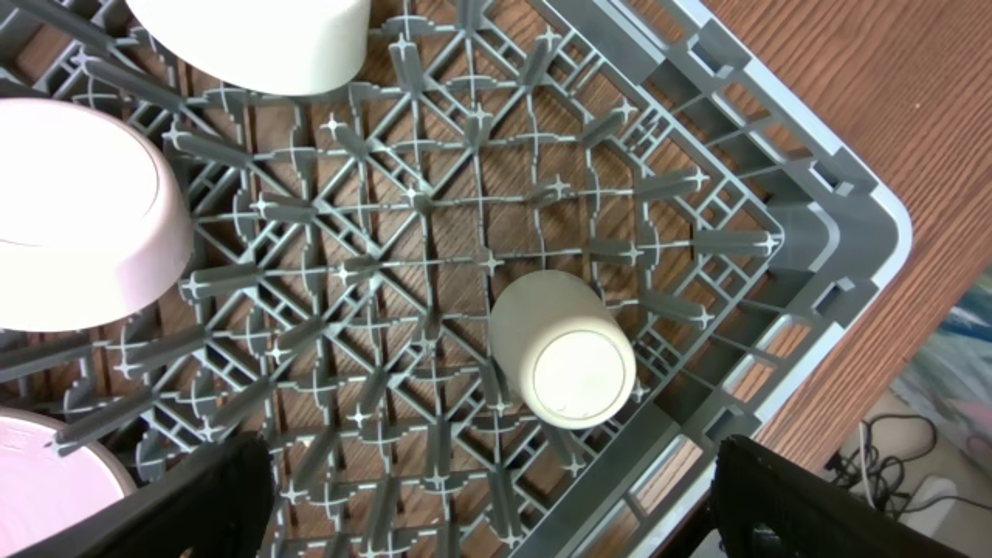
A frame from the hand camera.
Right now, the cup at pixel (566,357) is 0.151 m from the gripper tips.
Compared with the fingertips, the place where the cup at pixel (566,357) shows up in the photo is higher.
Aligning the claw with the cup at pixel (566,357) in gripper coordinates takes 0.035 m to the right and 0.064 m down.
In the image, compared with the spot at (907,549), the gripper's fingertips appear higher.
